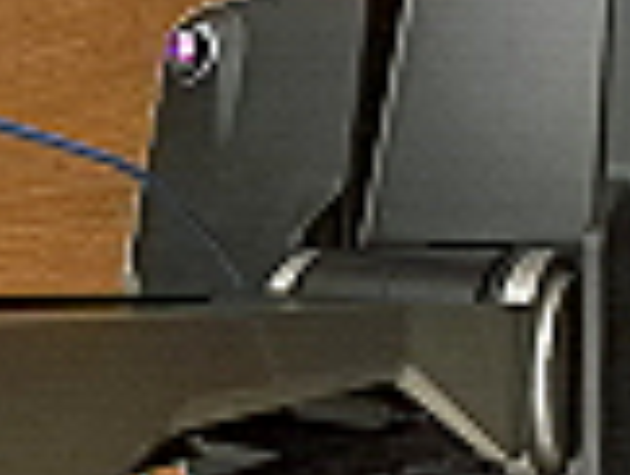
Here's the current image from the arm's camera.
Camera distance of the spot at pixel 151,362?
Somewhere near 18.2 cm.
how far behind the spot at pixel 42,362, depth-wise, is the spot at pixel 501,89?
My estimate is 32.9 cm.
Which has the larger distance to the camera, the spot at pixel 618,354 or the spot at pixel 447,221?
The spot at pixel 447,221 is farther.
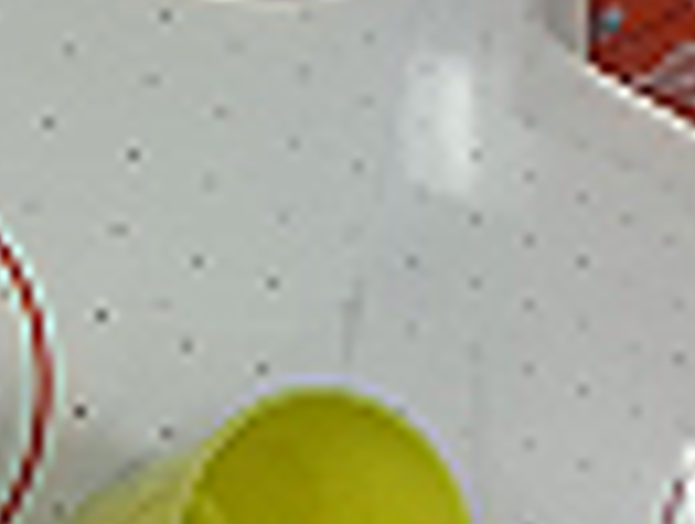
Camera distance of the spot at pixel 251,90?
Somewhere near 31.4 cm.
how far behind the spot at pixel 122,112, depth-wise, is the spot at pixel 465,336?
My estimate is 5.0 cm.
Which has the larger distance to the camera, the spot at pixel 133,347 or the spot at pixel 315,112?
The spot at pixel 315,112 is farther.
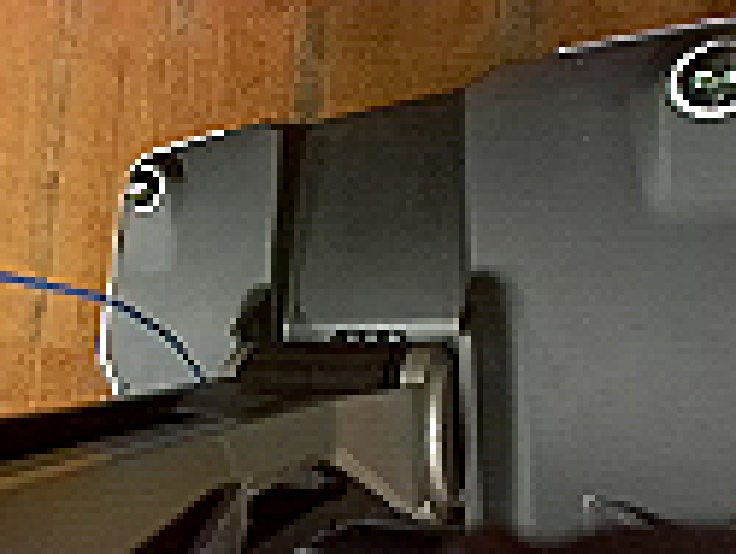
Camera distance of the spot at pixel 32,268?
Somewhere near 108.2 cm.
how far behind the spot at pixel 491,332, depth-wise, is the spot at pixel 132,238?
My estimate is 19.2 cm.
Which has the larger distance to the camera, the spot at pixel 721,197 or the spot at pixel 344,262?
The spot at pixel 344,262 is farther.
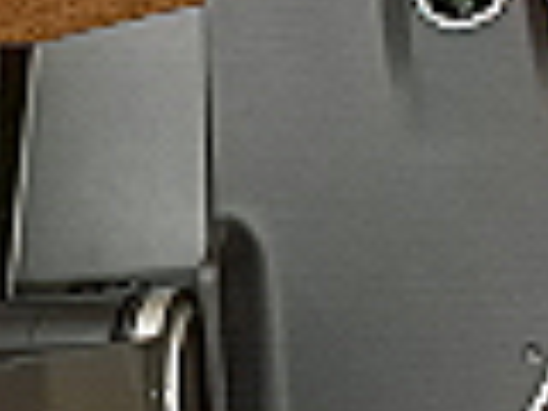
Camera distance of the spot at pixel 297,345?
Somewhere near 39.5 cm.
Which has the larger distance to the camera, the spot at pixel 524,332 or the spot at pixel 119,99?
The spot at pixel 119,99 is farther.
